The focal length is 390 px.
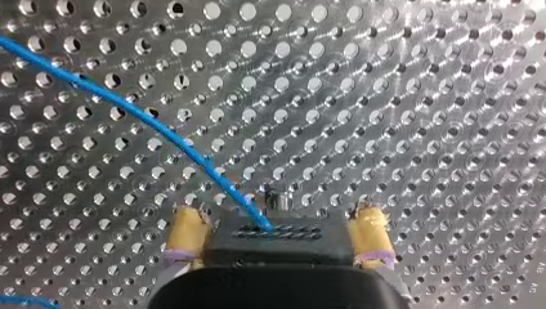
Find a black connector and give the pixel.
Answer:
[277, 238]

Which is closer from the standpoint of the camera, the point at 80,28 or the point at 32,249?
the point at 80,28

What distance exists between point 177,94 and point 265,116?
0.065m

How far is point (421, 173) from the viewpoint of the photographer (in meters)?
0.312

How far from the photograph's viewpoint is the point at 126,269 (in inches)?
13.07

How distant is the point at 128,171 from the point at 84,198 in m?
0.042

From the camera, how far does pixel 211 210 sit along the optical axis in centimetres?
31.6

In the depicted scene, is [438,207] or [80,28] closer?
[80,28]

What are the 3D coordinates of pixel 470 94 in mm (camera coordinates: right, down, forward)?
(144, -52, 287)

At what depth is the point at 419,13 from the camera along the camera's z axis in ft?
0.861

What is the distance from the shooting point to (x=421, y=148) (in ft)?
0.994

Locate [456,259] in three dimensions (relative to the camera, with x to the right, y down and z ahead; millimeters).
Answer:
(163, 84, 349)

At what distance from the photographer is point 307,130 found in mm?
291

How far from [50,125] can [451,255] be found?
343 millimetres

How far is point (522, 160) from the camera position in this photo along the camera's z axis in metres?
0.311

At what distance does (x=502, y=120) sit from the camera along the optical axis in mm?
298

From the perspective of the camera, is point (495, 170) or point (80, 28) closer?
point (80, 28)

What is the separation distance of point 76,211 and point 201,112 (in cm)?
13.0

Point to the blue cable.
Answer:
[135, 111]
